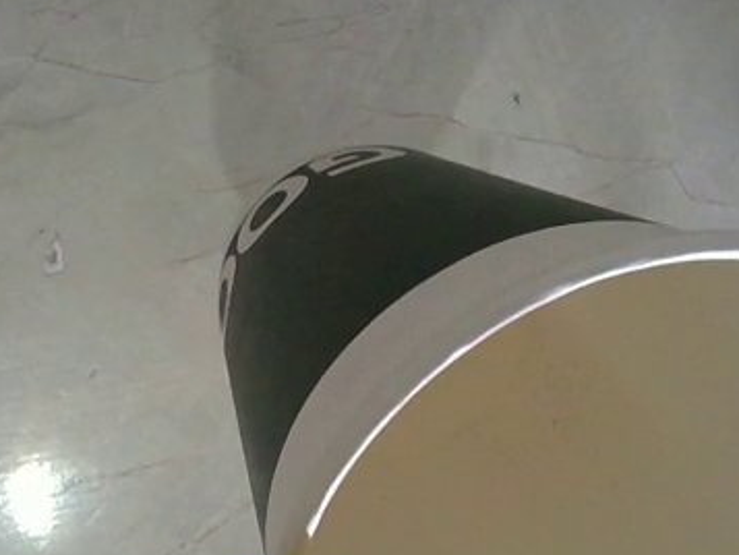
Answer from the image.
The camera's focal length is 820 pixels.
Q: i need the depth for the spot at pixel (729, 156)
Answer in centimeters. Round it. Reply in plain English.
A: The spot at pixel (729, 156) sits about 28 cm away.
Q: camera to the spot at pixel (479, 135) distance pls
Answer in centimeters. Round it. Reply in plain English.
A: The spot at pixel (479, 135) sits about 25 cm away.
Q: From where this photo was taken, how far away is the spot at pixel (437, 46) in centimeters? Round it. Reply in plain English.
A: Close to 23 cm.
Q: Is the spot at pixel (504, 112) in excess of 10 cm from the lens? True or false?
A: True.
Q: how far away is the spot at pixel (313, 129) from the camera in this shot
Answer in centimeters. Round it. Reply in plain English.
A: About 23 cm from the camera.
